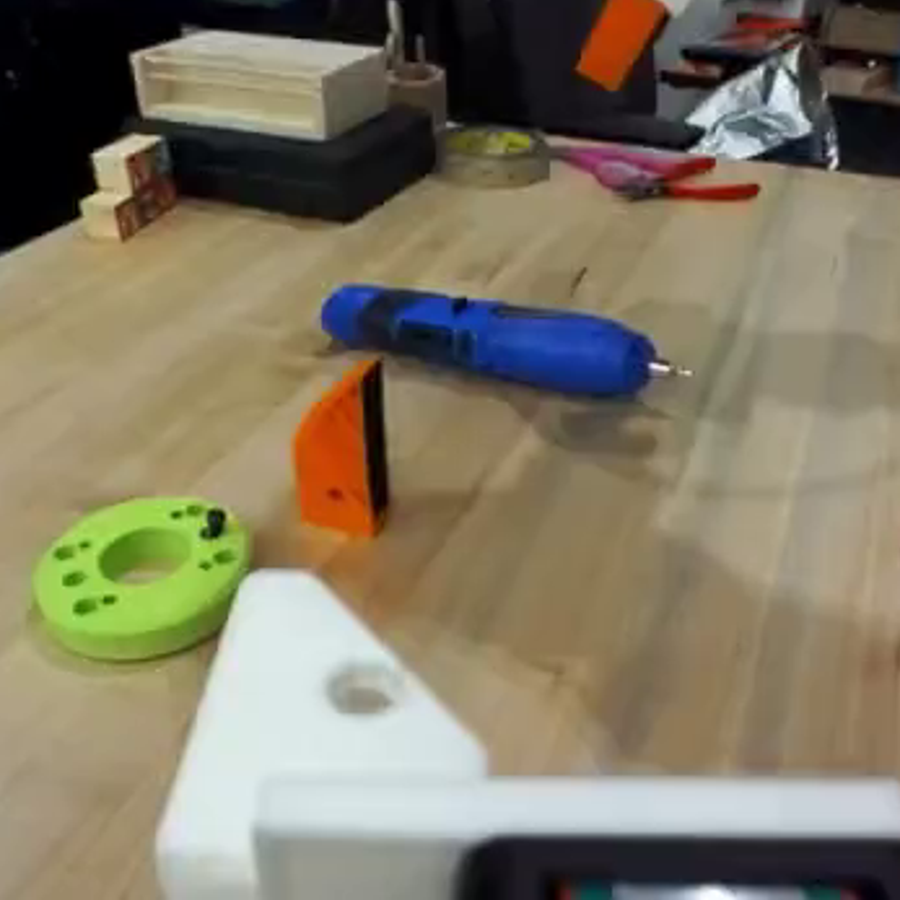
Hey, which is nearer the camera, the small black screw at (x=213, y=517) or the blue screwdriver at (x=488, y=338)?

Should be the small black screw.

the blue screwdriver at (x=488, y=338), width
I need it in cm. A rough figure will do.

About 5 centimeters.

